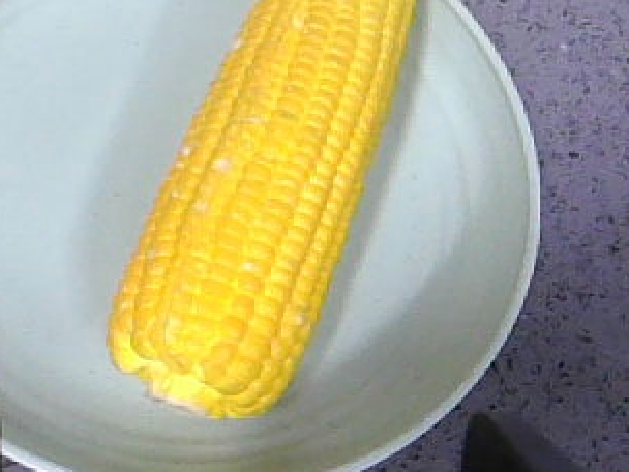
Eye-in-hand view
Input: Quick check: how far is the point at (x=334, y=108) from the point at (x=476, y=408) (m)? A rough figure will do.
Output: 0.09
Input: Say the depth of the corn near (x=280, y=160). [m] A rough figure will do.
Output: 0.25
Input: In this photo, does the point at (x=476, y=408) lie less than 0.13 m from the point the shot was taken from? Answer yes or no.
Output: No
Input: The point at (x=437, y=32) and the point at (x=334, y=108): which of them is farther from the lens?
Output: point at (x=437, y=32)
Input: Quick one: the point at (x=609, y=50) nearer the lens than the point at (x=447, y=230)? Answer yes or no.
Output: No
